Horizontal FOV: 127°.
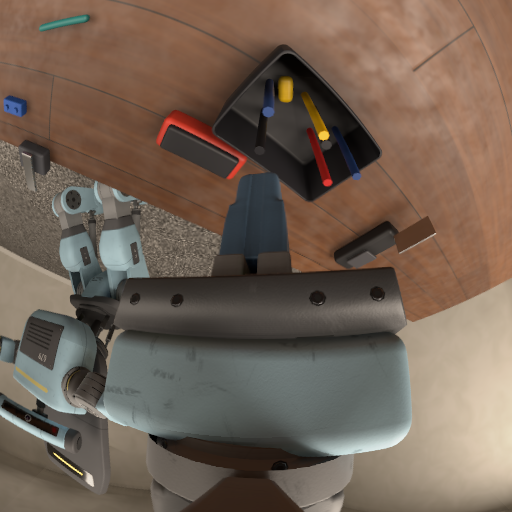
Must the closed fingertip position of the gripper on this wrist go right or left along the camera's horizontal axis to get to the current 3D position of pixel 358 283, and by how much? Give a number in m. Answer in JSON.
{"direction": "right", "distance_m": 0.025}

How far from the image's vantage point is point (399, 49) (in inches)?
6.51

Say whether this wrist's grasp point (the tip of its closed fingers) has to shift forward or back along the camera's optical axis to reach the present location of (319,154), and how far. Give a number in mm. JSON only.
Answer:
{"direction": "forward", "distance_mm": 116}

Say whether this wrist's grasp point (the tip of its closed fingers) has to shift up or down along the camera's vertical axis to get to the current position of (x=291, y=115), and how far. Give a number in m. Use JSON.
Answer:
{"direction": "up", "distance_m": 0.160}

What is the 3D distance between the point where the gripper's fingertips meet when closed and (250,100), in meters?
0.22

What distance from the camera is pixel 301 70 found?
0.22m

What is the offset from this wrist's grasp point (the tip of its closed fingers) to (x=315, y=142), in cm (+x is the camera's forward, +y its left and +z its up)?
(13.0, -7.0, 11.0)

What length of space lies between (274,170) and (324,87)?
5.29 inches

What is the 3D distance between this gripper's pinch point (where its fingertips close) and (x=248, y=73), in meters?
0.22

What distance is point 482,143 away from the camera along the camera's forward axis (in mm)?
232

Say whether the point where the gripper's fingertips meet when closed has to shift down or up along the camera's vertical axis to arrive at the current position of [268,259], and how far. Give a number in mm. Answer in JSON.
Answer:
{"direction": "down", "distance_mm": 33}

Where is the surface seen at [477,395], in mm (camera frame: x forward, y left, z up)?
(1404, -2526, -1591)

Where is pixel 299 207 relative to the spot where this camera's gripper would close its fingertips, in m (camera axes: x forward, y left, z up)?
(0.298, -0.078, 0.060)

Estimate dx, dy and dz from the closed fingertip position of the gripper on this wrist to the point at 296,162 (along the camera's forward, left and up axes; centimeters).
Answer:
(20.1, -5.7, 11.1)

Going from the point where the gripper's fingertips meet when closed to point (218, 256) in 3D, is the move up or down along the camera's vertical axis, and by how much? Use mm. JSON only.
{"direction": "down", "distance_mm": 32}

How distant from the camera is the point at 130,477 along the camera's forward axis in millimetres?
2033

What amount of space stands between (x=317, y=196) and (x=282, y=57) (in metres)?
0.19

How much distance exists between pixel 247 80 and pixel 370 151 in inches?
6.51

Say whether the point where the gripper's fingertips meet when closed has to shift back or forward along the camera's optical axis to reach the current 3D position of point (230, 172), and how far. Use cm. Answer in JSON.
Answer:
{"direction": "forward", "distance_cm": 18.5}

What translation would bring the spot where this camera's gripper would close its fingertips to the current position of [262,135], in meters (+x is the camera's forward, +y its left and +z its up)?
(0.081, -0.002, 0.088)
